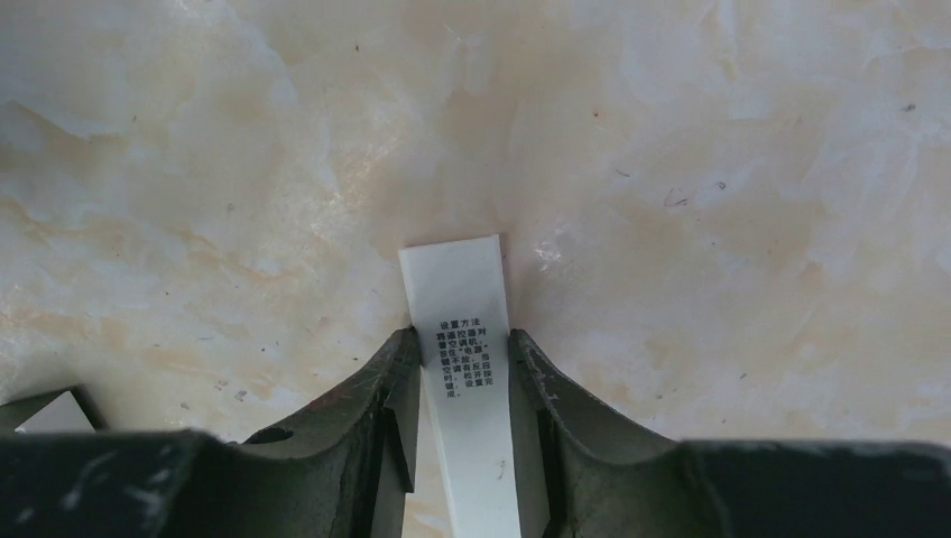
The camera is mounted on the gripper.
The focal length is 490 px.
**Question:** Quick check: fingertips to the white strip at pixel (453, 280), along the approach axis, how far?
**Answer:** Still 1.0 cm.

